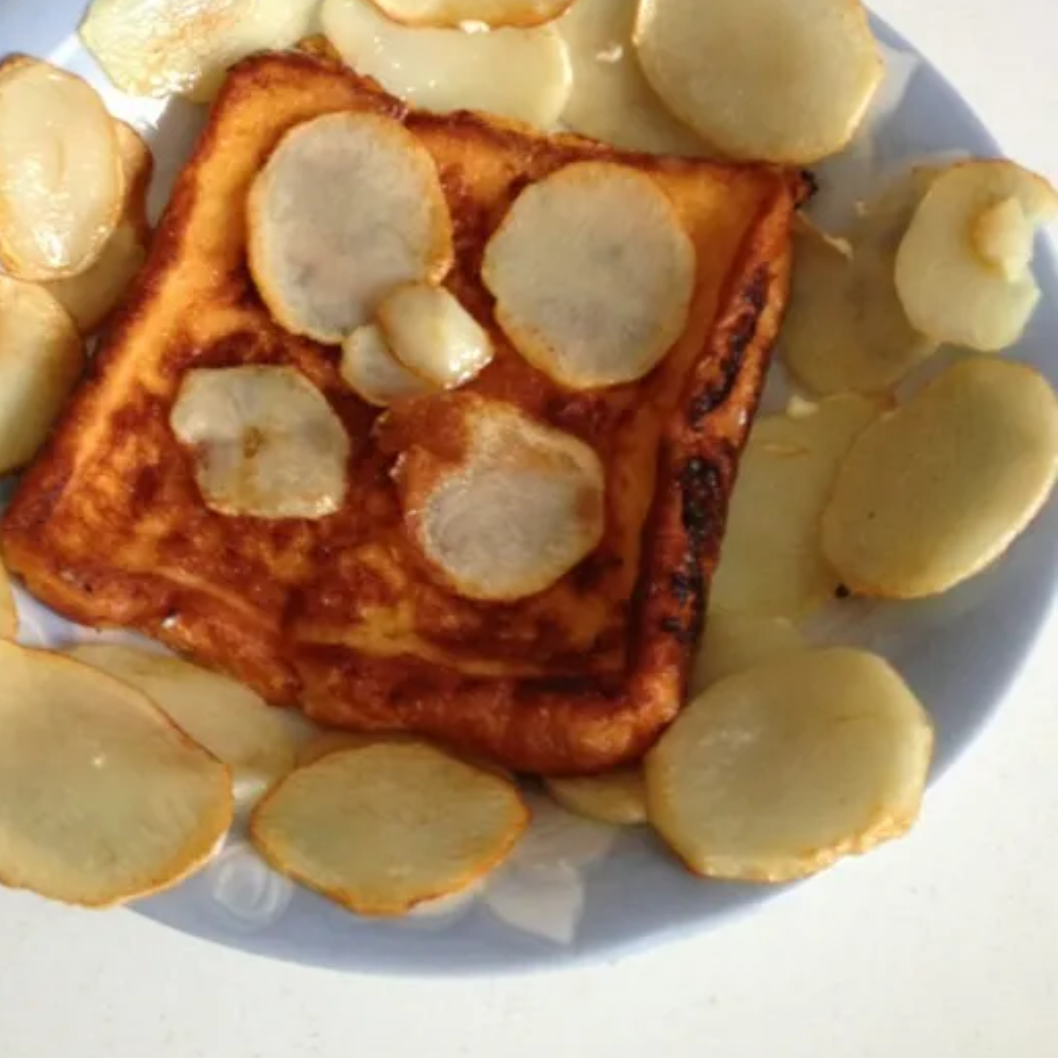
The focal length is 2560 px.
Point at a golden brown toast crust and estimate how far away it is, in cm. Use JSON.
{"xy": [365, 560], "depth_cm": 43.9}
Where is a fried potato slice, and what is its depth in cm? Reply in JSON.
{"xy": [71, 779], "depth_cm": 40.9}
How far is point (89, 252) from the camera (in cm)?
46.5
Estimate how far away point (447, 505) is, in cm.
43.7
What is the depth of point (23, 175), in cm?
46.0
